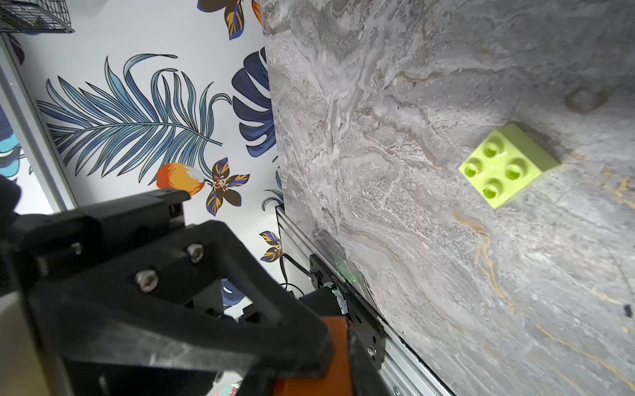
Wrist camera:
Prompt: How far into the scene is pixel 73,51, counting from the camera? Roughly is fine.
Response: Close to 42 centimetres.

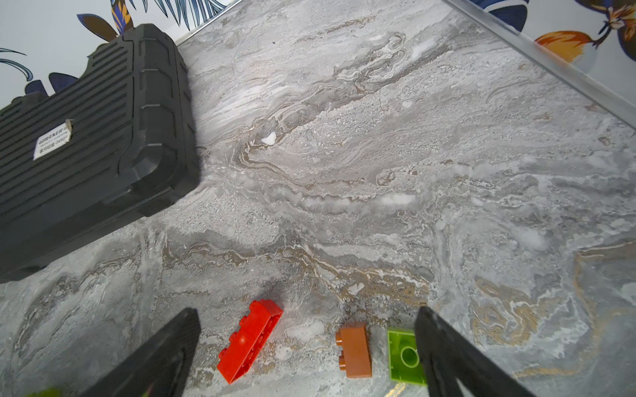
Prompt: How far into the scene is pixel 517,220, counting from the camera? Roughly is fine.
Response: Close to 20 centimetres.

